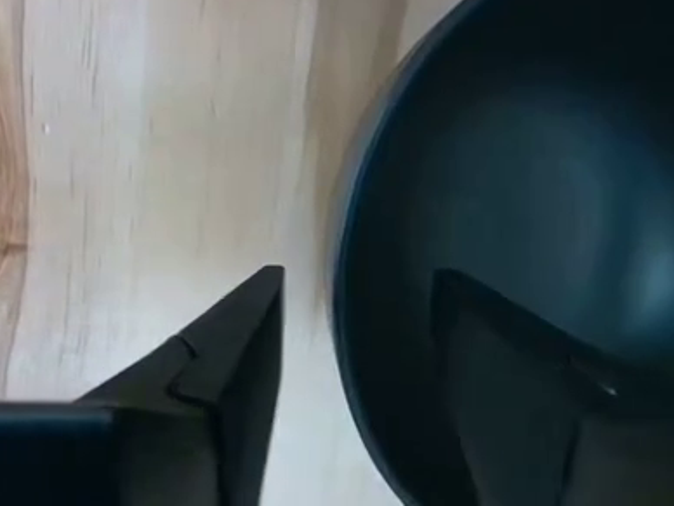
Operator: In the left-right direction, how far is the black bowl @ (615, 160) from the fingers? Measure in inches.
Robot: 3.5 in to the right
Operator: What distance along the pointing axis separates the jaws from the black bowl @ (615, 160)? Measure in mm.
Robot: 82 mm
